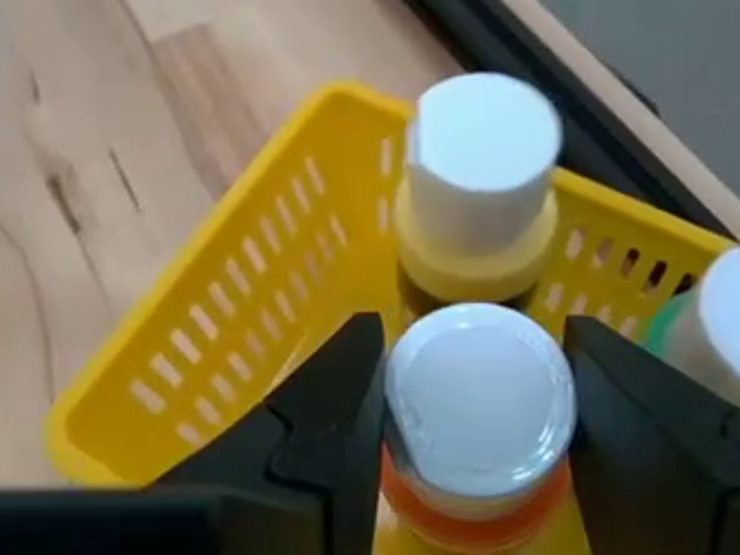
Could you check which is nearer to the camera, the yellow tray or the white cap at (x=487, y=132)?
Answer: The white cap is closer to the camera.
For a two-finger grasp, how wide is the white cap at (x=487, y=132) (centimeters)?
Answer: Maybe 2.5 cm.
